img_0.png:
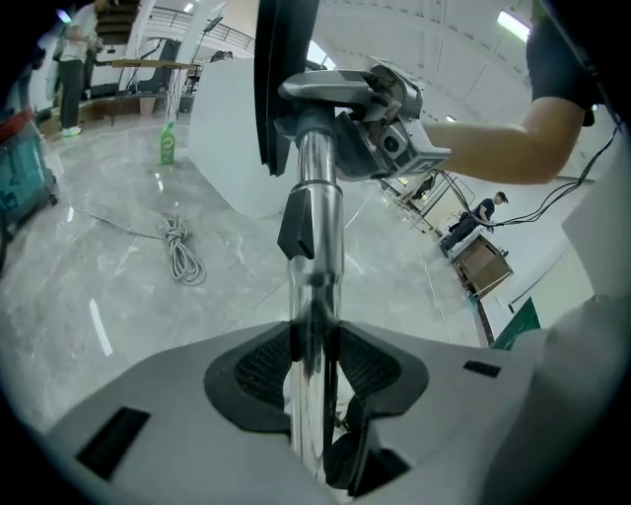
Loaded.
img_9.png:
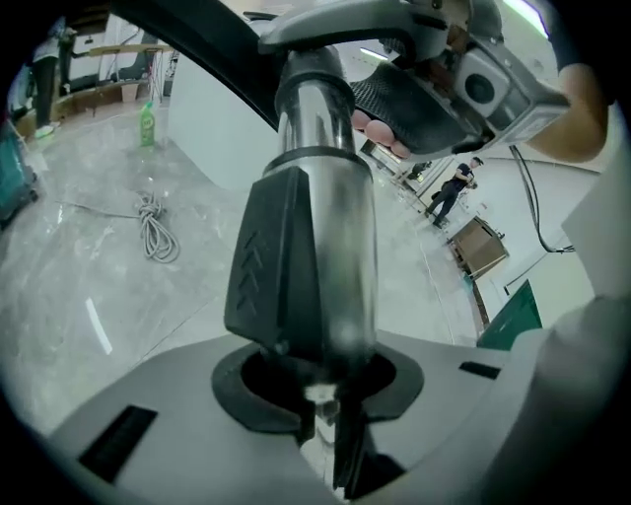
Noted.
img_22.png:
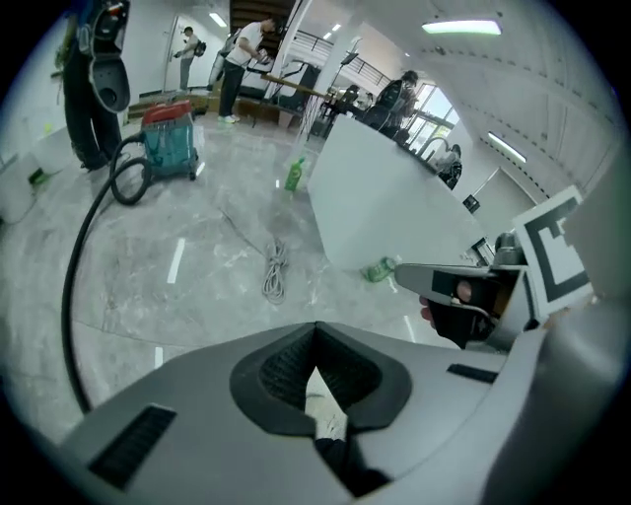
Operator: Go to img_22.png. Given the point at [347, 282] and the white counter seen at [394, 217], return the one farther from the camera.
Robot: point at [347, 282]
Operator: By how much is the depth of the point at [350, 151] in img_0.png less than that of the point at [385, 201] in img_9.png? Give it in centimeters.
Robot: 140
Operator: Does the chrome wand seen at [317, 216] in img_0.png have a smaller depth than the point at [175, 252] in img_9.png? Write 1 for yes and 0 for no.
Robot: 1
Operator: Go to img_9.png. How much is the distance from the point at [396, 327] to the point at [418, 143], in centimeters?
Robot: 62
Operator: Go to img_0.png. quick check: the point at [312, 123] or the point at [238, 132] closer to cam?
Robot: point at [312, 123]
